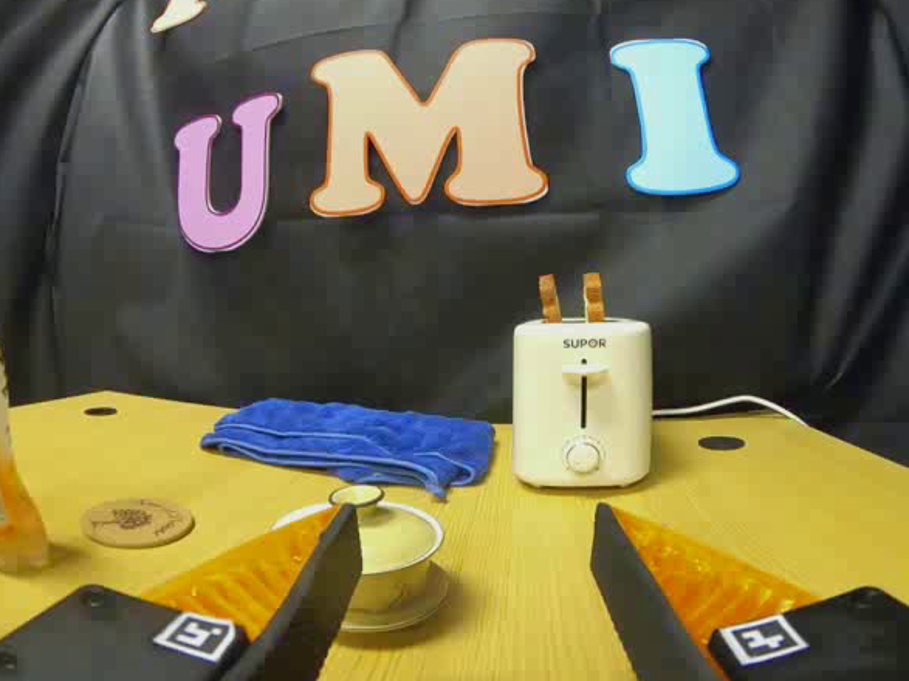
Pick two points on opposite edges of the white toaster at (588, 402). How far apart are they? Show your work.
Actual size ~ 12.6 cm
Opposite edges: (513, 402), (651, 402)
Size in the image = 651 - 513 = 138 px
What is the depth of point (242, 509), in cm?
34.8
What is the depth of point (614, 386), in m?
0.416
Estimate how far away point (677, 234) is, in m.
0.679
